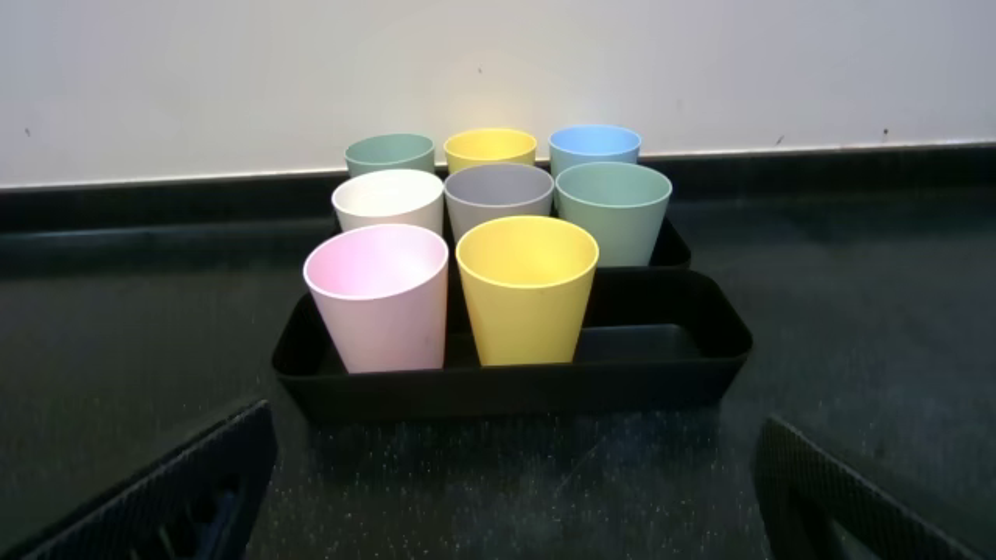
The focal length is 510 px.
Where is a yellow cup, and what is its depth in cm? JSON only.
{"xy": [526, 255], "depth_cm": 30.1}
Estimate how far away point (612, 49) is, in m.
0.426
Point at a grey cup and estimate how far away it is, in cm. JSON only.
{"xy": [492, 192], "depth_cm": 37.0}
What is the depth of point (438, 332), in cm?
27.6
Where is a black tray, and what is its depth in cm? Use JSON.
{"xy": [665, 341], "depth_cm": 32.7}
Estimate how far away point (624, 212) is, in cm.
30.3
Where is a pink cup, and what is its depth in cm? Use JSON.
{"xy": [375, 269], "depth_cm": 30.6}
